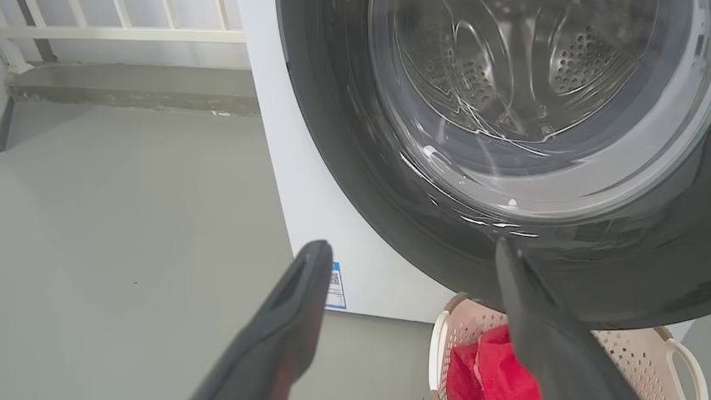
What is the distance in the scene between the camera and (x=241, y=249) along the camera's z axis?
886mm

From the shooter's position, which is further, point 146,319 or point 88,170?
point 88,170

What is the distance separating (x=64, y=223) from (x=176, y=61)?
0.75 m

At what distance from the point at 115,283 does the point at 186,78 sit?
888mm

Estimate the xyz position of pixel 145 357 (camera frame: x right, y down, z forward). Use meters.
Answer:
(-0.323, 0.246, 0.696)

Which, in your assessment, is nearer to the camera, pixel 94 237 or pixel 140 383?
pixel 140 383

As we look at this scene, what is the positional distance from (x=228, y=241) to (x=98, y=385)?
0.33 metres

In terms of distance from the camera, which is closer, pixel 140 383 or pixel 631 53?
pixel 631 53

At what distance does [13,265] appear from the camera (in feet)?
3.05

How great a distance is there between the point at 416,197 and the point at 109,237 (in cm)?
78.7

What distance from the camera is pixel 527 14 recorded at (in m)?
0.39

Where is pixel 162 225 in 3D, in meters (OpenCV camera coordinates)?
(-0.425, 0.057, 0.988)

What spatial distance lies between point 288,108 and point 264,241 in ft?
1.52

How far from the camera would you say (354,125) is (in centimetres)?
45.3

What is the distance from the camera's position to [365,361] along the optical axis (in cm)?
63.4

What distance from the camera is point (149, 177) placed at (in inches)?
46.09

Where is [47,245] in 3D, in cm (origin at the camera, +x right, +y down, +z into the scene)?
(-65.8, 9.8, 97.3)

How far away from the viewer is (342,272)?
638mm

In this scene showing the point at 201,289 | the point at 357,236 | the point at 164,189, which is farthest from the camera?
the point at 164,189

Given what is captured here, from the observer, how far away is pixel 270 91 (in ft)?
1.60

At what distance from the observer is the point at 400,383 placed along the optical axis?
1.951ft

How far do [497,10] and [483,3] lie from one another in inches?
0.65

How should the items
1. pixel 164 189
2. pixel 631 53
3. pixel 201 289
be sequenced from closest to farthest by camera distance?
1. pixel 631 53
2. pixel 201 289
3. pixel 164 189
